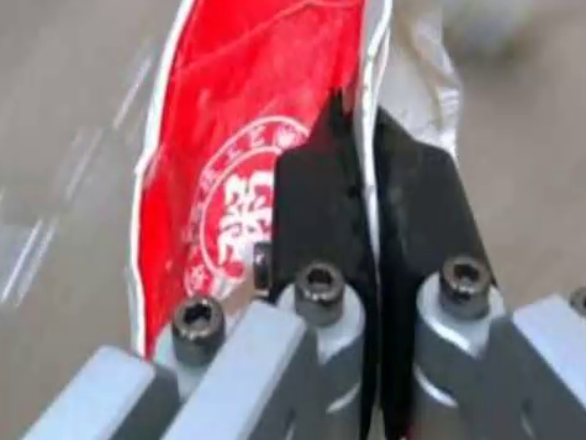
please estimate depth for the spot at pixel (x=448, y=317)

Close to 0.092 m.

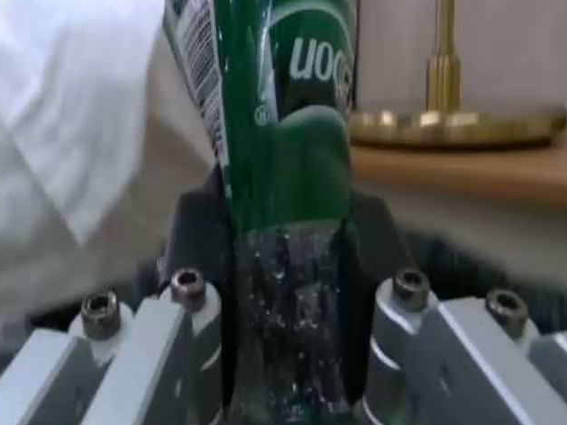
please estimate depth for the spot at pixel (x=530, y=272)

Close to 0.339 m.

